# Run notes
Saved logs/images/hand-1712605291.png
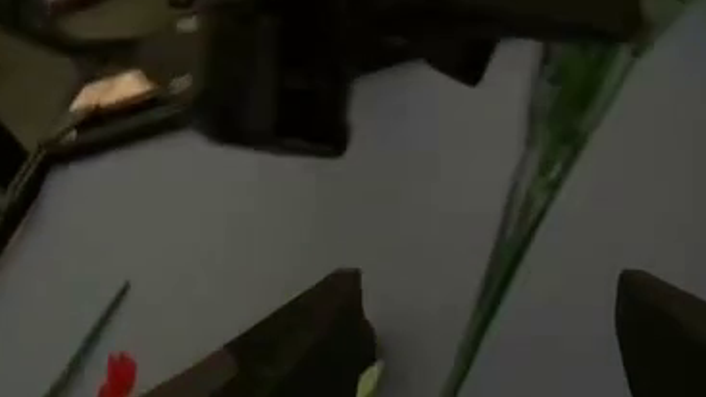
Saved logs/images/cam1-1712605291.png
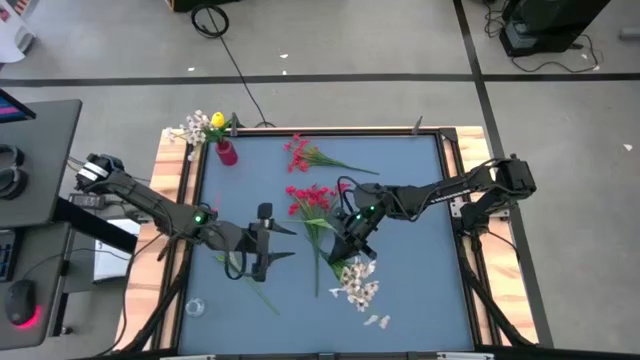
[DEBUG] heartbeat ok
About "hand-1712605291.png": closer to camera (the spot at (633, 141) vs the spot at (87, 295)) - the spot at (633, 141)
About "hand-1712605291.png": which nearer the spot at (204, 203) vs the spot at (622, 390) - the spot at (622, 390)
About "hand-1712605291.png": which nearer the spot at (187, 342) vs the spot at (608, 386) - the spot at (608, 386)
